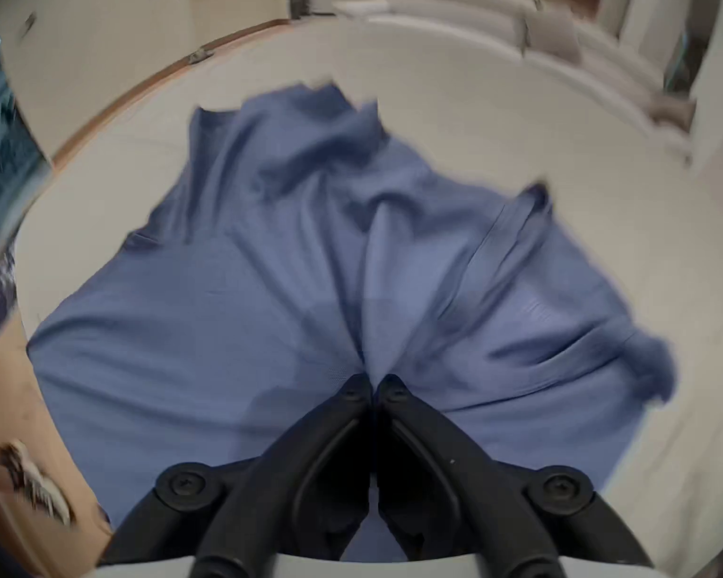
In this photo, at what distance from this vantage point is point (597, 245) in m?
0.193

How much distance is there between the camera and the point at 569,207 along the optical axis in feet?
0.693

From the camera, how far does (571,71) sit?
102.3 centimetres

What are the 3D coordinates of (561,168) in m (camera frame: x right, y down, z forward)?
(0.241, -0.141, 0.240)

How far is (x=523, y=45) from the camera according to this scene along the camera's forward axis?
113.6 centimetres

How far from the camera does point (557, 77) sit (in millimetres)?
949

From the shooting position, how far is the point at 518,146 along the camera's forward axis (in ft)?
0.823

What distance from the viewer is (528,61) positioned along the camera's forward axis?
1000mm

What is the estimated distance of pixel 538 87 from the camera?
38.8 cm

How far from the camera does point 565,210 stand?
209mm
